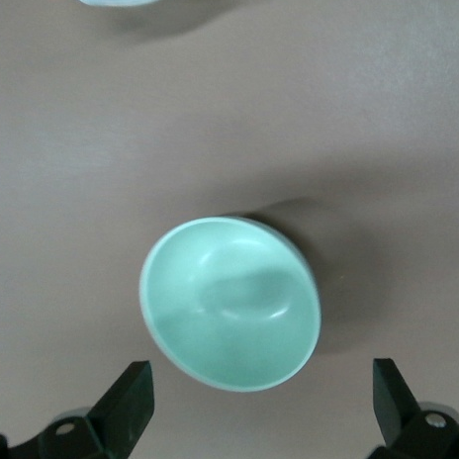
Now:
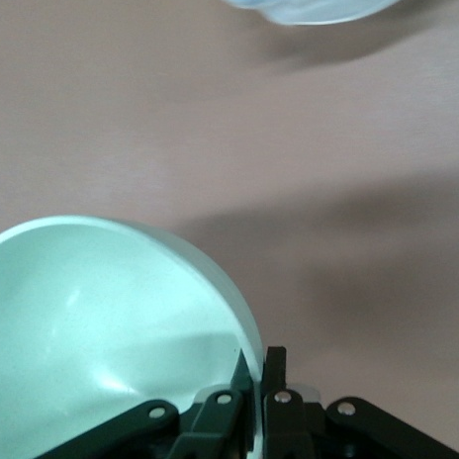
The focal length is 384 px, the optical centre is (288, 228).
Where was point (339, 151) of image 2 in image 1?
[179, 112]
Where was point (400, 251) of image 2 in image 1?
[233, 195]
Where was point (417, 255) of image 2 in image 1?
[247, 197]
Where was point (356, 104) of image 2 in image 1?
[188, 71]
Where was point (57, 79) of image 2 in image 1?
out of view
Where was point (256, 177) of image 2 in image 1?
[117, 137]
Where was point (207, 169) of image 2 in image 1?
[76, 131]
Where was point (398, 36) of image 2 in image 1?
[213, 12]
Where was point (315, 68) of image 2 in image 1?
[153, 41]
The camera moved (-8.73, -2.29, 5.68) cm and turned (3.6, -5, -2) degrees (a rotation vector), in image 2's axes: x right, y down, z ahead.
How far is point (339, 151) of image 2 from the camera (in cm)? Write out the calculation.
In image 1: (179, 112)
Lens distortion: small
Without the rotation = (179, 112) rotated by (-3.6, 5, 2) degrees = (219, 137)
Parallax in x = 219 - 339 = -120 px
Pixels from centre = 219 - 288 = -69 px
Depth = (focal length * move right - pixels from centre * move ahead) / parallax = (384 * (-8.73) - (-69) * 5.68) / (-120) = (-3352.32 - (-391.92)) / (-120) = -2960.4 / (-120) = 24.7 cm
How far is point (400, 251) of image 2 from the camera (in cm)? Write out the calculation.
In image 1: (233, 195)
Lens distortion: small
Without the rotation = (233, 195) rotated by (-3.6, 5, 2) degrees = (268, 218)
Parallax in x = 268 - 400 = -132 px
Pixels from centre = 268 - 288 = -20 px
Depth = (focal length * move right - pixels from centre * move ahead) / parallax = (384 * (-8.73) - (-20) * 5.68) / (-132) = (-3352.32 - (-113.6)) / (-132) = -3238.72 / (-132) = 24.5 cm
